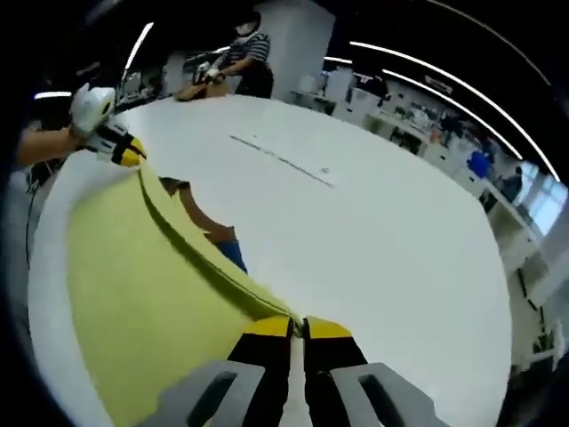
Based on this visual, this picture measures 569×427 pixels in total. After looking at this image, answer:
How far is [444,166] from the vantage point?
1.41m

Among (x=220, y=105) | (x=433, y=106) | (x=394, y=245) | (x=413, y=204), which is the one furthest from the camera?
(x=433, y=106)

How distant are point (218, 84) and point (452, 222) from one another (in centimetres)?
142.3

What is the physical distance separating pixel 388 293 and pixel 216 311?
0.505 ft

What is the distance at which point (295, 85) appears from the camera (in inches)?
89.10

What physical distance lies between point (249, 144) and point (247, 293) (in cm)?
33.7

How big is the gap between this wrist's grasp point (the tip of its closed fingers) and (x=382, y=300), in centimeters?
7.8

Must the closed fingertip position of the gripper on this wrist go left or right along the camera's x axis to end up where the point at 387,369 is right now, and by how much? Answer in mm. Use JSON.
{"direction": "right", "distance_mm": 23}

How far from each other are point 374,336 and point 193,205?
230mm

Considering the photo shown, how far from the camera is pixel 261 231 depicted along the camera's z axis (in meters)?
0.20

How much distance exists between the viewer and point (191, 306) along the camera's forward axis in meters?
0.12

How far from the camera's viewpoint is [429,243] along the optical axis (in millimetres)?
230

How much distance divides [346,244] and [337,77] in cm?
248.0

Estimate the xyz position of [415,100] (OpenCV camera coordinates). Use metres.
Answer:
(3.097, -3.287, 3.241)

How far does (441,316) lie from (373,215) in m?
0.17

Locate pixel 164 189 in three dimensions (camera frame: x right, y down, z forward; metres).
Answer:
(-0.174, -0.054, 0.205)

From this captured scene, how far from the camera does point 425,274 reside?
18.4cm

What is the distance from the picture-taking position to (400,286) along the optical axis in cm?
16.8

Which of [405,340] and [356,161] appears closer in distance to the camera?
[405,340]

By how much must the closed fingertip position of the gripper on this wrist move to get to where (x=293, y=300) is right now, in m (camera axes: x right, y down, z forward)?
(-0.012, 0.003, 0.020)

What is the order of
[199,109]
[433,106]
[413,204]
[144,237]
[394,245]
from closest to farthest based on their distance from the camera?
[144,237] < [394,245] < [413,204] < [199,109] < [433,106]

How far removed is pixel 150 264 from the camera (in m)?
0.13

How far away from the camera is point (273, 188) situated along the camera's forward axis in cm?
26.2

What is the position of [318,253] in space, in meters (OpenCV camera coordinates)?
(0.025, 0.025, 0.190)

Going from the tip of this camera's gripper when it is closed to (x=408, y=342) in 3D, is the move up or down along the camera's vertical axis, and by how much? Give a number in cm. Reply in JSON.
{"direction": "down", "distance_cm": 4.4}

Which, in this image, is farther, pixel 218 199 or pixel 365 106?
pixel 365 106

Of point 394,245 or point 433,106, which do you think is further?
point 433,106
